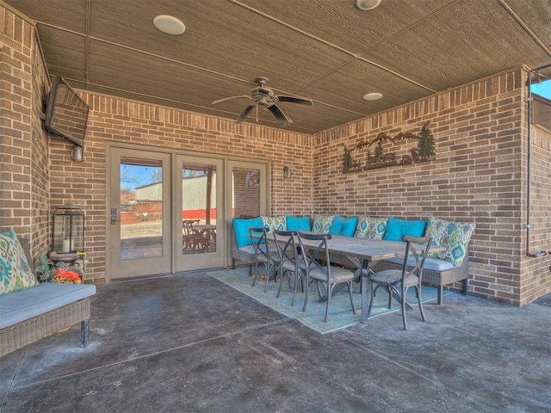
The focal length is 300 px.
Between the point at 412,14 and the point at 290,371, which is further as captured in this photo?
the point at 412,14

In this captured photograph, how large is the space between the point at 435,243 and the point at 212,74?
3636 millimetres

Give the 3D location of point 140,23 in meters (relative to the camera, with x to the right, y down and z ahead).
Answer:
(-1.25, -1.69, 2.73)

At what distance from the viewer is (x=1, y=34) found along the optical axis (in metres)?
2.57

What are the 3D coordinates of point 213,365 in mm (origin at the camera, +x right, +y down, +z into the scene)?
(-453, 1154, 2145)

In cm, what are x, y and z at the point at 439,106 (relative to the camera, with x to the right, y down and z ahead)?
(242, -148, 436)

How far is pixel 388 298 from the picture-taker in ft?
11.8

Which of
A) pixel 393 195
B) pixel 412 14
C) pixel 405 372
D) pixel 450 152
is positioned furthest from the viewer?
pixel 393 195

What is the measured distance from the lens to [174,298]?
3.76m

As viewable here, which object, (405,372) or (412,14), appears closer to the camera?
(405,372)

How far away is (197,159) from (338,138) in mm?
2879

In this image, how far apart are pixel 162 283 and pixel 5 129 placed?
2729mm

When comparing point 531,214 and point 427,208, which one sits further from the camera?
point 427,208

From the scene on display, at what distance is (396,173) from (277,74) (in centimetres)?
260

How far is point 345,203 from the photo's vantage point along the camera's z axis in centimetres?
590

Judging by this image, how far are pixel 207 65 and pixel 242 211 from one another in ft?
9.64

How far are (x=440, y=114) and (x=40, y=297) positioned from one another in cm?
511

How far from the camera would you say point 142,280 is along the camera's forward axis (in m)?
4.70

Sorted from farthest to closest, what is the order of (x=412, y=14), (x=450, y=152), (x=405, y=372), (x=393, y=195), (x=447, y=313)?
(x=393, y=195) > (x=450, y=152) > (x=447, y=313) > (x=412, y=14) > (x=405, y=372)

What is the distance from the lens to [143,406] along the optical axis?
1.69m

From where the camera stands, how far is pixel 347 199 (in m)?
5.87

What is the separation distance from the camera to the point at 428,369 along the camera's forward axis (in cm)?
208

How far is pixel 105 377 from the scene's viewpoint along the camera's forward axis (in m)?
1.98
